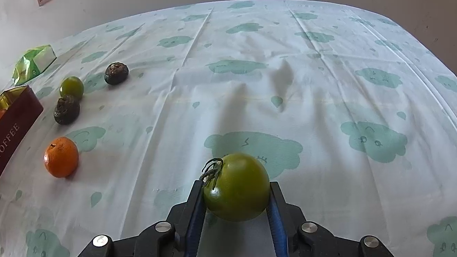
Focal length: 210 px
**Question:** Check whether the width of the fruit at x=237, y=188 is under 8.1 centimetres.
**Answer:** Yes.

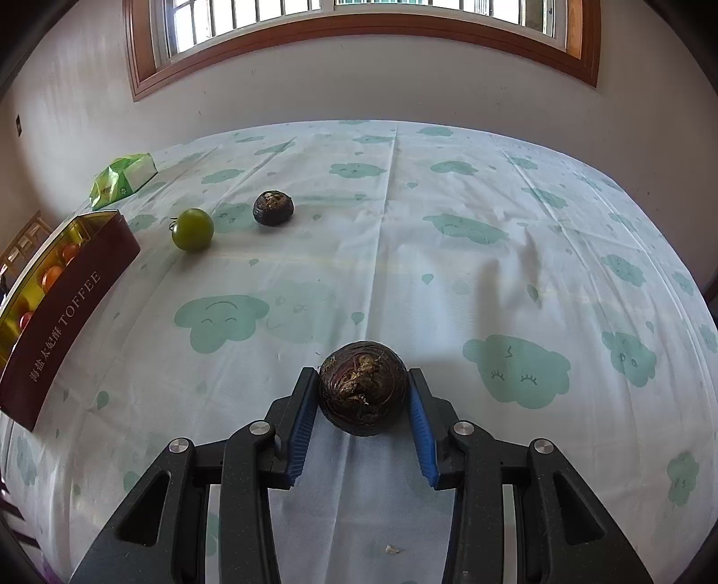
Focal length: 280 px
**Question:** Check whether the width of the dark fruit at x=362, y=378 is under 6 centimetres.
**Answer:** Yes.

